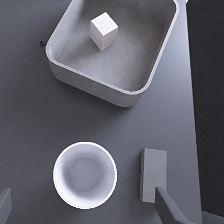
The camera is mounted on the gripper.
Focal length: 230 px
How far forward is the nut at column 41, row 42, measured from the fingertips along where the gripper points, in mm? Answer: 415 mm
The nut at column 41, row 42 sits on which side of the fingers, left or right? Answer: Left
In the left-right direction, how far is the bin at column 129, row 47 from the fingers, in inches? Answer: Right: 4.1 in
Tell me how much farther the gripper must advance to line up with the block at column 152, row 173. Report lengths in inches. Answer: 10.1 in
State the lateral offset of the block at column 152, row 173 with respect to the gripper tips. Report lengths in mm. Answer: Right: 122 mm
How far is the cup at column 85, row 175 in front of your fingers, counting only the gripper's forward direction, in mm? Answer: 275 mm
